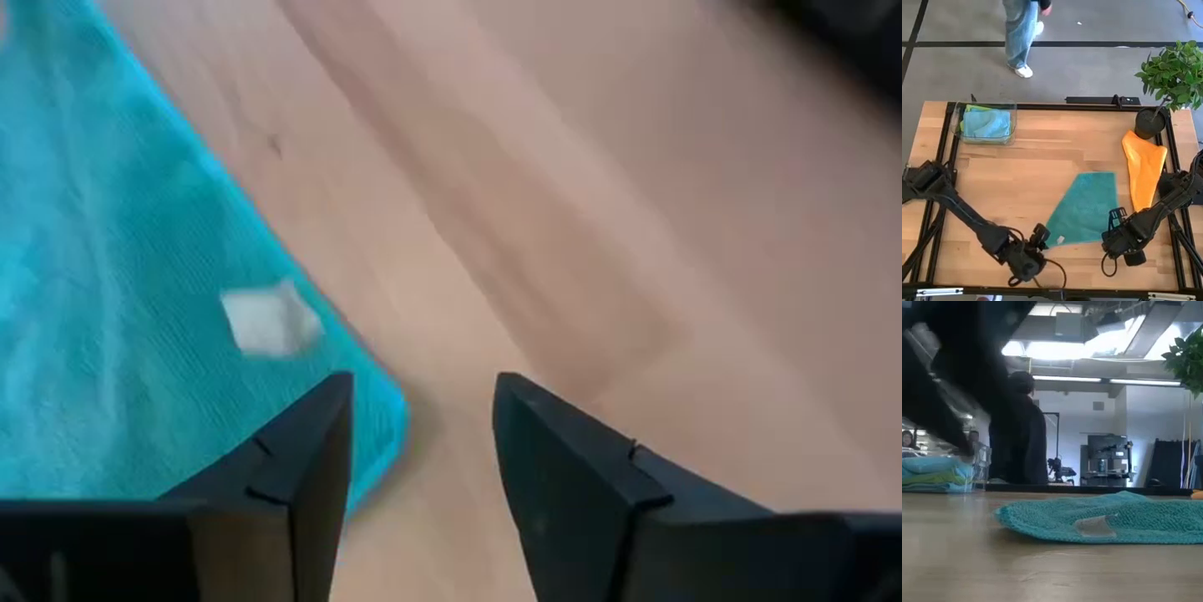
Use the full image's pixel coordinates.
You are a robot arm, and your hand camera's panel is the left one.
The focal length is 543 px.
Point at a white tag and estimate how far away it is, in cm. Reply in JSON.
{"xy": [271, 318], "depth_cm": 18.3}
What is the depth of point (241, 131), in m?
0.201
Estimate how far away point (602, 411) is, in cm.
13.6
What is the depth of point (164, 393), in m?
0.199
